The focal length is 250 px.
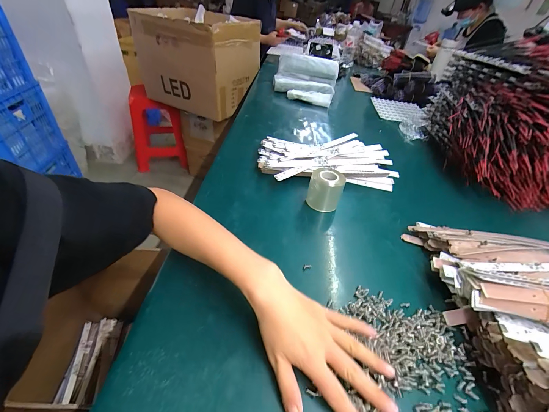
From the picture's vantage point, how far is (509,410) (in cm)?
26.6

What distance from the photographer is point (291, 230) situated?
0.456 m

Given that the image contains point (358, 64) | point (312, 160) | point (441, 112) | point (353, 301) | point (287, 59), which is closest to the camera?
point (353, 301)

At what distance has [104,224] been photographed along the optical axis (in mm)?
300

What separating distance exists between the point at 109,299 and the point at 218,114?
105.3 centimetres

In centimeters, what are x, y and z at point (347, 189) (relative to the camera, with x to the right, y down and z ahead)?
(16.4, -3.8, 57.3)

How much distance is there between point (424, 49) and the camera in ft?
6.306

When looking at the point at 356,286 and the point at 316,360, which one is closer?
the point at 316,360

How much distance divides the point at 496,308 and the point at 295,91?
923mm

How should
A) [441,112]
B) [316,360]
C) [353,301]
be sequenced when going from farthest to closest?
[441,112], [353,301], [316,360]

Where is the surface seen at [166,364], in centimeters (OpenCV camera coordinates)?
(-11.5, 17.0, 27.1)

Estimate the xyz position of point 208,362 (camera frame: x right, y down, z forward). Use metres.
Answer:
(-0.072, 0.171, 0.276)

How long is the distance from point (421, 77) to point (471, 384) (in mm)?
1206

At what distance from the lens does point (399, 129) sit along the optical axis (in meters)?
0.902

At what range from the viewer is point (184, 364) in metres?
0.272

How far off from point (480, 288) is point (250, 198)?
37.1 cm

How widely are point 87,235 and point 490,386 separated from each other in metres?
0.490

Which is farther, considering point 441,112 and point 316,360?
point 441,112

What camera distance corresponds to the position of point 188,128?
1.580 meters

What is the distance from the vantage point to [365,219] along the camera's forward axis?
1.620 feet

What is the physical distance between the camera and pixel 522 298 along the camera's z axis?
0.972 ft

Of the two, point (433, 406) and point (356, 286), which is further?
point (356, 286)

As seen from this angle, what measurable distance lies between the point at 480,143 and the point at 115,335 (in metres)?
1.160
